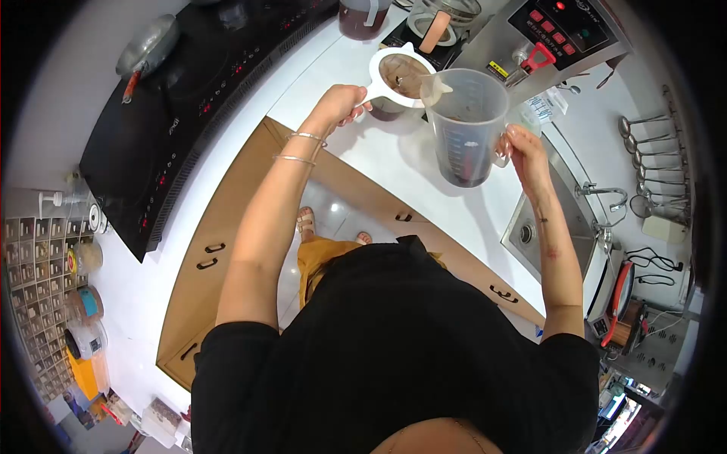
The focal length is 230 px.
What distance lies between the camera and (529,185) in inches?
10.30

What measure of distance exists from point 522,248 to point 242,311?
38.49 inches

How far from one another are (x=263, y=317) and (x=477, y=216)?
528mm

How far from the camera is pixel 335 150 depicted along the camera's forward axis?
48.2cm

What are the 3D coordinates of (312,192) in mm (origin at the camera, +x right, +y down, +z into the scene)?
(-246, -234, 1245)

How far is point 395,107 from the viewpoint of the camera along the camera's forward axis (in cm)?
39.6

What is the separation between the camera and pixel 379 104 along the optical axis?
41.3 cm

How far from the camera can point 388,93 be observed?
0.334 m

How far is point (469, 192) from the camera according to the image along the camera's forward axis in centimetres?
52.2

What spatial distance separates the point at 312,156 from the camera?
12.00 inches

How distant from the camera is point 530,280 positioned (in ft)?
1.844

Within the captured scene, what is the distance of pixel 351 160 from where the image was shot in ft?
1.603

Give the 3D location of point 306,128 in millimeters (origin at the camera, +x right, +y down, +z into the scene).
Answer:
(-67, -142, 280)

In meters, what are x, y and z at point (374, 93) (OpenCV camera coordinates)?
(0.028, -0.232, 0.329)
